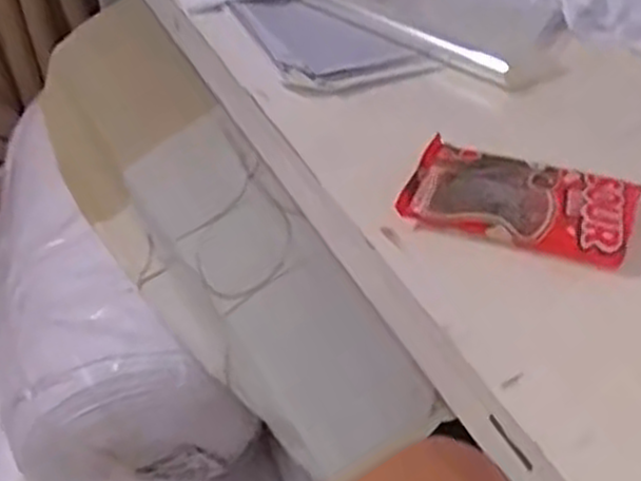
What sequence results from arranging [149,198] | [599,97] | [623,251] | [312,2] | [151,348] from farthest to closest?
[149,198], [151,348], [312,2], [599,97], [623,251]

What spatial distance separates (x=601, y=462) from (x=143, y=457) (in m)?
0.866

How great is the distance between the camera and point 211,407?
1208mm

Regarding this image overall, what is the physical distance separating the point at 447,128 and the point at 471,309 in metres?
0.288

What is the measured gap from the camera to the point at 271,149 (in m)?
1.095

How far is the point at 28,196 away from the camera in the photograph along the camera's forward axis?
152.4cm

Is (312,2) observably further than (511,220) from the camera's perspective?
Yes

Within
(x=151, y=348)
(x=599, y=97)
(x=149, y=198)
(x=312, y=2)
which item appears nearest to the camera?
(x=599, y=97)

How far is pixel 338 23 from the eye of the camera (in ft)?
2.992

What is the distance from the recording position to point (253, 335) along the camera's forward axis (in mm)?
1017

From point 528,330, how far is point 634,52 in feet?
1.388

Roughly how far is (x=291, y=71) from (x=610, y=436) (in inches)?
19.93

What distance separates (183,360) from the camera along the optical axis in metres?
1.186

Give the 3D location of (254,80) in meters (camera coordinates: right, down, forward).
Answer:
(-0.084, -0.204, 1.069)

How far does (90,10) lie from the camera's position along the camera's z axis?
72.97 inches

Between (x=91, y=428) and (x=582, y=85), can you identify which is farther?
(x=91, y=428)

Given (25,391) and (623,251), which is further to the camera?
(25,391)

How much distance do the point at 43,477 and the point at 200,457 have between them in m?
0.237

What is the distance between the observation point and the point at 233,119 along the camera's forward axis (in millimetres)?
1163

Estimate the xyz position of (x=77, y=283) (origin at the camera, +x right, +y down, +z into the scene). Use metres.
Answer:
(-0.377, 0.066, 1.311)

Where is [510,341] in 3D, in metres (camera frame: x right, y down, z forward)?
(0.134, 0.071, 0.594)

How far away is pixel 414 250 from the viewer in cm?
68.3

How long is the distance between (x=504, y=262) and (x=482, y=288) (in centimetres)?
3.1
